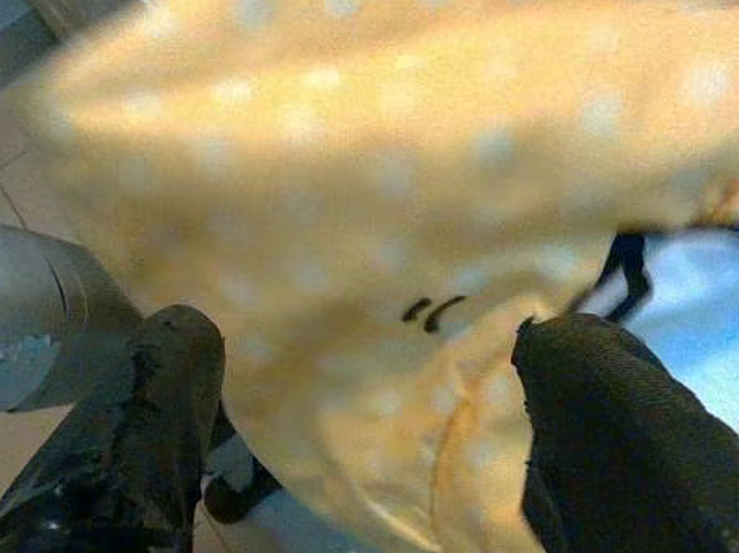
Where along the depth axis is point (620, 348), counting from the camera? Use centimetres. About 8.7 cm.
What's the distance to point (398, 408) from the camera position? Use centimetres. 22.4 cm.
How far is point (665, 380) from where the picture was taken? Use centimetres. About 7.9 cm from the camera.
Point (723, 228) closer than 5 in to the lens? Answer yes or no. no
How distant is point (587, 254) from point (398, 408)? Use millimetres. roughly 81 mm
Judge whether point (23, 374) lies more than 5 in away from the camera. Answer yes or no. yes
